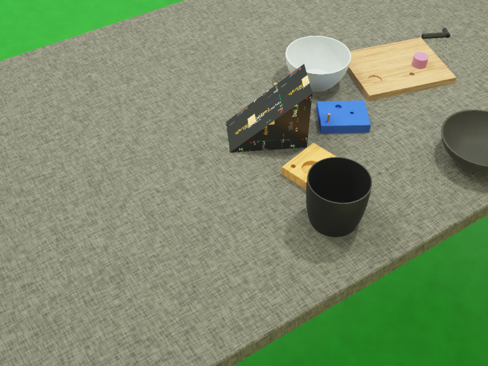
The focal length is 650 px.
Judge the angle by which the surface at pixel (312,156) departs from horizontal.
About 0 deg

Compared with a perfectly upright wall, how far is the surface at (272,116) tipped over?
About 49 deg

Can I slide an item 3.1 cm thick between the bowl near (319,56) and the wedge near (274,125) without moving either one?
Yes

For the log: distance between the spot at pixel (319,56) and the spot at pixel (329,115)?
About 17.4 cm

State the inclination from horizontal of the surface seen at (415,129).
About 0 deg

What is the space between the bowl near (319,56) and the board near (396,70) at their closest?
About 2.4 cm

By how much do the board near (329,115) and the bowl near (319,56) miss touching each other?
About 2.9 cm

